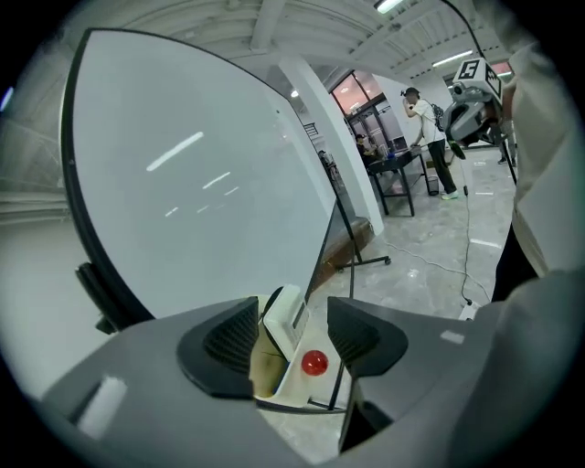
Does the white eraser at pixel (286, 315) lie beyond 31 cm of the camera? no
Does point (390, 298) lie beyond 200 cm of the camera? no
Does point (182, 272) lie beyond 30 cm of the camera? no
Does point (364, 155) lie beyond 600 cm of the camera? no
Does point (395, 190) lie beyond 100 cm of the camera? yes
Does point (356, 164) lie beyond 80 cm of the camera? yes
